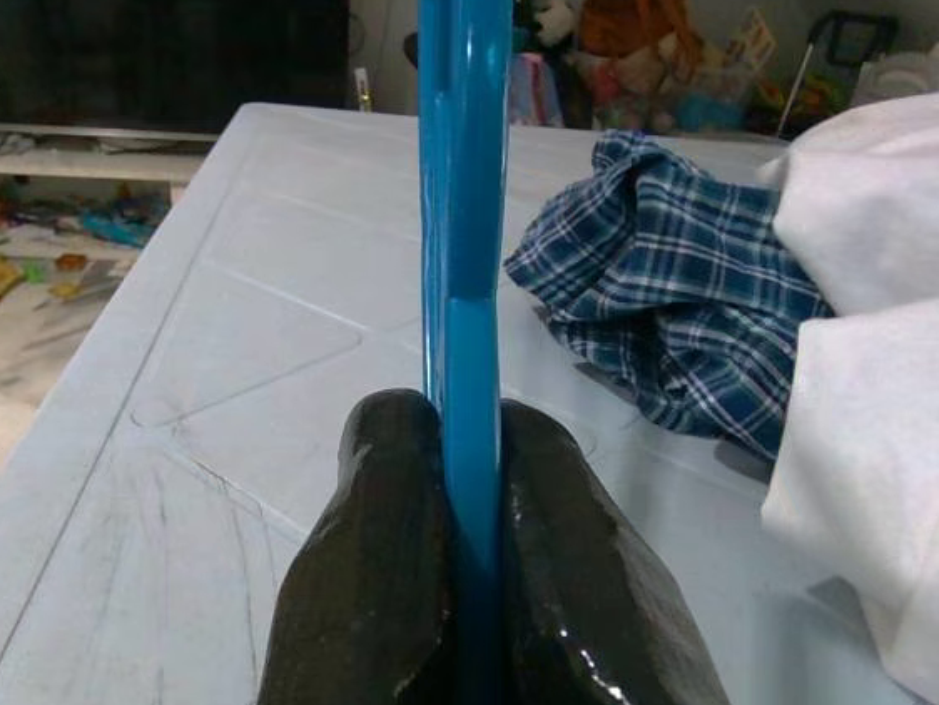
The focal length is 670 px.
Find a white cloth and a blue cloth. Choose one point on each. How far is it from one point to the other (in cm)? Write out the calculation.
White cloth: at (859, 177), depth ≈ 22.6 cm
Blue cloth: at (659, 269), depth ≈ 24.7 cm
Offset across the image ≈ 6.6 cm
Depth offset = 24.7 − 22.6 = 2.1 cm
Straight-line distance = √(offset across the image² + depth offset²) = √(6.6² + 2.1²) = 6.9 cm
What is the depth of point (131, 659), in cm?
16.8
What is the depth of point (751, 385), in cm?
23.0
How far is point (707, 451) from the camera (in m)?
0.259
